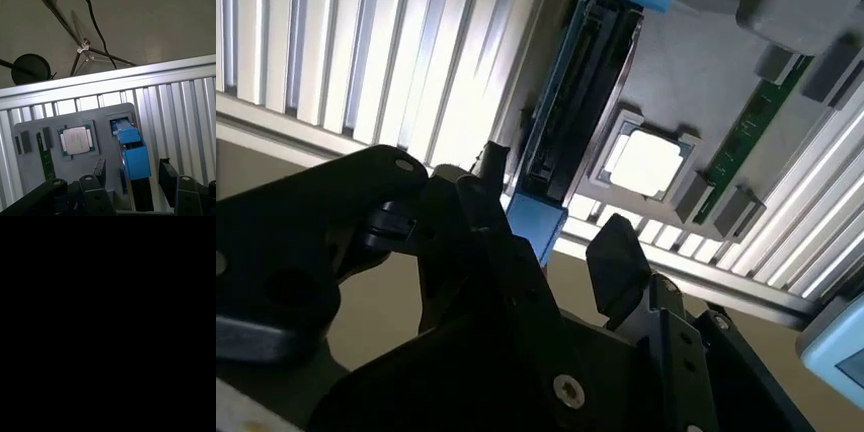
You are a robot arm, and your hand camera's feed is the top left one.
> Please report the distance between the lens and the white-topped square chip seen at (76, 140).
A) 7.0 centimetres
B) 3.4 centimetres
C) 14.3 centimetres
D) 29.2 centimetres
D) 29.2 centimetres
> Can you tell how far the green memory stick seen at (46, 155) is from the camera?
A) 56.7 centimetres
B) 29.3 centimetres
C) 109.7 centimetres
B) 29.3 centimetres
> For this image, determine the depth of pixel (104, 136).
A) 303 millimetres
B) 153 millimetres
A) 303 millimetres
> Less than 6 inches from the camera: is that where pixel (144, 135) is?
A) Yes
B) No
B) No
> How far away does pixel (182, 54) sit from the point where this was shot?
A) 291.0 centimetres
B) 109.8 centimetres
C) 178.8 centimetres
B) 109.8 centimetres
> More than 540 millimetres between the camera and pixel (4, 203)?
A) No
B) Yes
A) No
